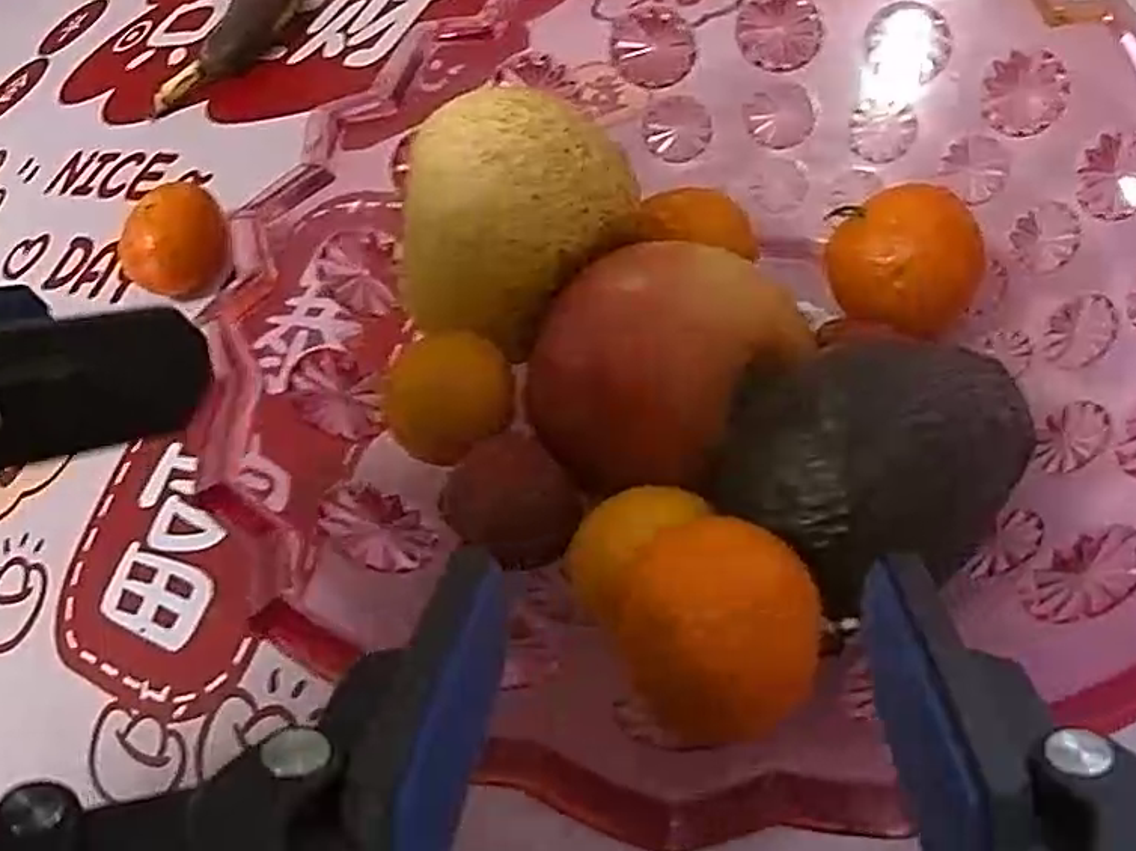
Answer farther or closer: relative to the camera, which way must the pink see-thru plastic fruit bowl at x=793, y=70 move to reach the apple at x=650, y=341? -> Closer.
Where the apple at x=650, y=341 currently is, that's where the avocado at x=876, y=451 should go; what's the move in the camera's left/right, up/down and forward/back directions? A rough figure will do. -> 44 mm left, 21 mm up and 26 mm forward.
Compared to the pink see-thru plastic fruit bowl at x=793, y=70, which way vertically is the avocado in the image, down or up? -> Down.
Is the apple too wide to go between the gripper's fingers at their full opening of 50 mm? -> Yes.
